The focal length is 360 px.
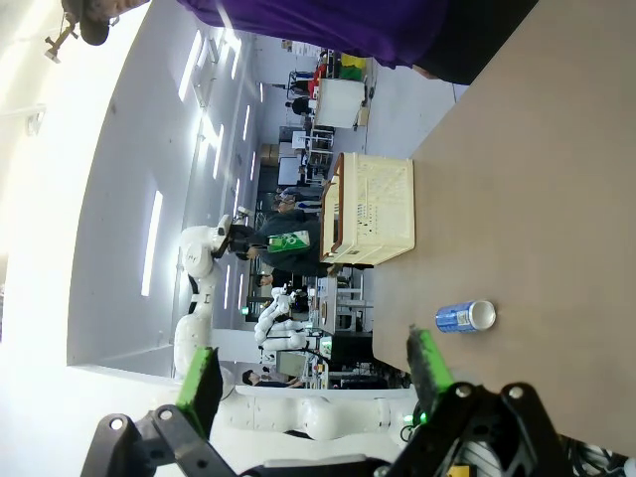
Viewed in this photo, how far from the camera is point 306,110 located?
198.89 inches

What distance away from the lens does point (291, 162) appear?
16.566 feet

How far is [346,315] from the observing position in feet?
11.094

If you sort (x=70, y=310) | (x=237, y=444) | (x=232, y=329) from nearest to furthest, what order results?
(x=237, y=444) < (x=70, y=310) < (x=232, y=329)

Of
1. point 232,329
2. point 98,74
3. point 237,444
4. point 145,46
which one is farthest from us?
point 232,329

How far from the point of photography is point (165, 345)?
3460 millimetres

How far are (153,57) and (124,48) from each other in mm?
524

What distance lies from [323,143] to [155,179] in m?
2.823

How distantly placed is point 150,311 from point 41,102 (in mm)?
2120

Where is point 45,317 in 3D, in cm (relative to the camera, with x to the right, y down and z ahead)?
(-169.2, 45.0, 171.5)

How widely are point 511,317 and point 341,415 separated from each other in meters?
0.636

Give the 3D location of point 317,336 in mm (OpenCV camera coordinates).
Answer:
(-3, 751, 2863)

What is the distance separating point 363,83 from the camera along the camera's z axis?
4.435m

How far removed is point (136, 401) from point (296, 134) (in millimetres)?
4313

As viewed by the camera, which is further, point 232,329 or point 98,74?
point 232,329

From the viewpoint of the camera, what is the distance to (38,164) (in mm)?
1851

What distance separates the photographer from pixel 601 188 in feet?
1.035

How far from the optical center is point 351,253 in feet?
3.336

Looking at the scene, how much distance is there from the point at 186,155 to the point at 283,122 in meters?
1.864

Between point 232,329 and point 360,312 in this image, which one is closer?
point 360,312

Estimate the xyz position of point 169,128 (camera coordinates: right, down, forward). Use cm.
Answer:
(-148.0, -116.1, 321.1)

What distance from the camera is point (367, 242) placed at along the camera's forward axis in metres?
0.901

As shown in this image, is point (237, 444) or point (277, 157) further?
point (277, 157)
